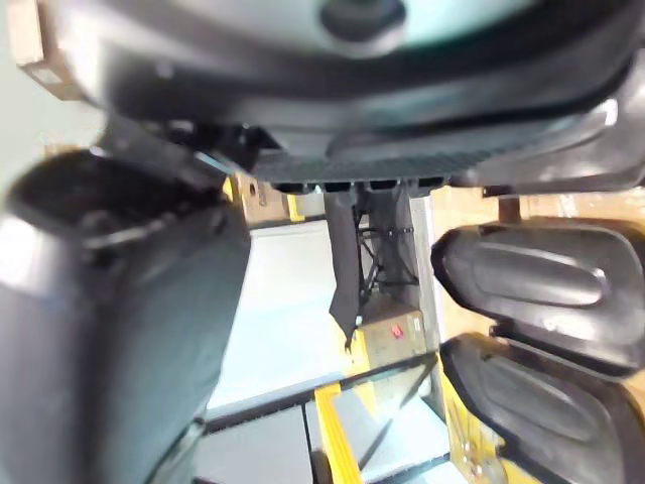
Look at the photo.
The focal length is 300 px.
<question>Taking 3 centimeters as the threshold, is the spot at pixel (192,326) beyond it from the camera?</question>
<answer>Yes</answer>
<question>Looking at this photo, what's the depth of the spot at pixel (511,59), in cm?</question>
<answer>4.6 centimeters</answer>
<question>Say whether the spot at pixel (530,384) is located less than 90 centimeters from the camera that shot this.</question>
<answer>Yes</answer>
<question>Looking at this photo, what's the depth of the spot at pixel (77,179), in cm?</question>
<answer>4.5 centimeters</answer>
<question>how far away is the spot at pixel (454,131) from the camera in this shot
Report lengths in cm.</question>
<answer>5.8 centimeters</answer>
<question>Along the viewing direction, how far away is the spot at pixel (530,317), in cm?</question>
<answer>34.4 centimeters</answer>
